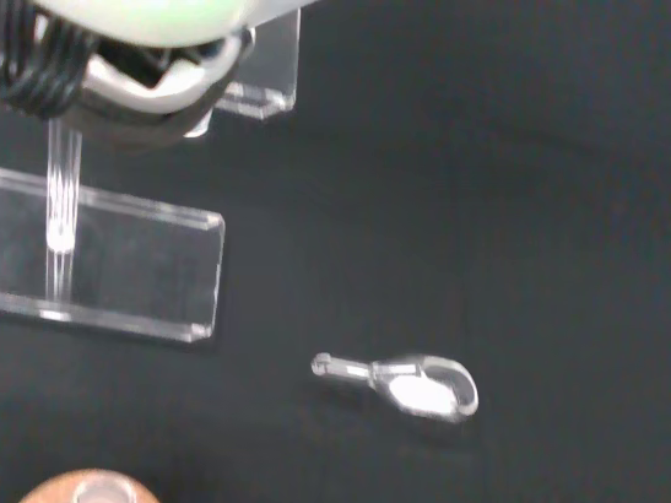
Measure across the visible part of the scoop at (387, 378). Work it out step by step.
Actual size ≈ 10.7 cm
Opposite edges: (312, 364), (477, 395)
Apparent size = √((477 - 312)² + (395 - 364)²) = 168 px
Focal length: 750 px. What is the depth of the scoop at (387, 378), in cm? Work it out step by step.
Depth = focal length · actual size / apparent size = 750 · 10.7 / 168 = 47.8 cm
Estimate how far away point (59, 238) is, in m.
0.441
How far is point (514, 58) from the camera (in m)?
0.710
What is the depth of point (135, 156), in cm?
51.9
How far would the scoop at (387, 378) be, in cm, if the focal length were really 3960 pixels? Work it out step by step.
Depth = focal length · actual size / apparent size = 3960 · 10.7 / 168 = 252.2 cm
